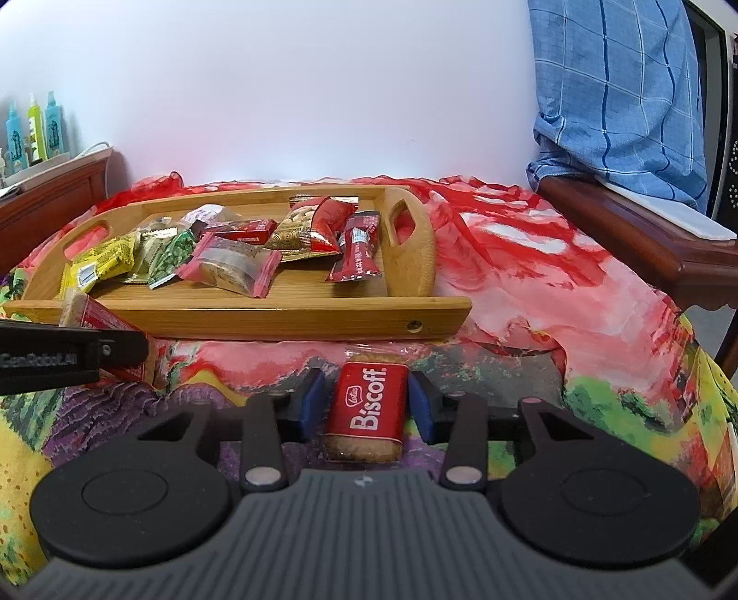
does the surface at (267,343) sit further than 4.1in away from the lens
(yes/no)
yes
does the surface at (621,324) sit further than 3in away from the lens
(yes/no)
yes
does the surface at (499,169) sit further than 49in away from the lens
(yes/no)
no
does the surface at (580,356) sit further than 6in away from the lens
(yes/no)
yes
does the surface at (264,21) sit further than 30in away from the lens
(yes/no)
no
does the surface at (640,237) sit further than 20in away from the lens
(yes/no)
no
